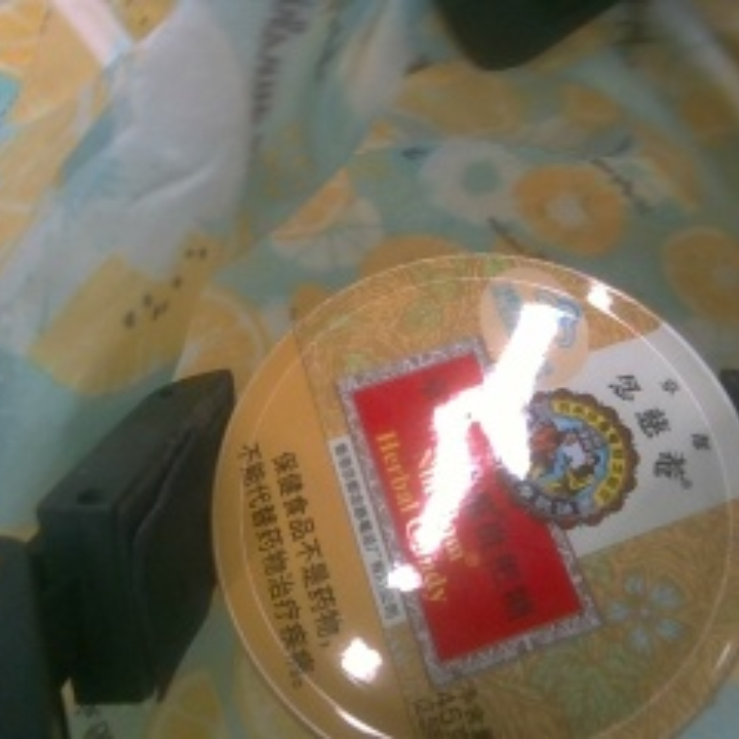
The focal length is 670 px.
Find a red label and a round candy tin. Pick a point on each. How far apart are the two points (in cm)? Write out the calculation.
Red label: pixel (494, 592), depth: about 6.9 cm
Round candy tin: pixel (488, 512), depth: about 7.3 cm
Gap in the image plane: about 0.8 cm
Depth gap = 7.3 - 6.9 = 0.4 cm
Distance = sqrt(gap in the image plane^2 + depth gap^2) = sqrt(0.8^2 + 0.4^2) = 0.9 cm
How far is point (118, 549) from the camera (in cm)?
6.2
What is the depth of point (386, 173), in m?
0.26
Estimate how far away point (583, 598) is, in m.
0.07
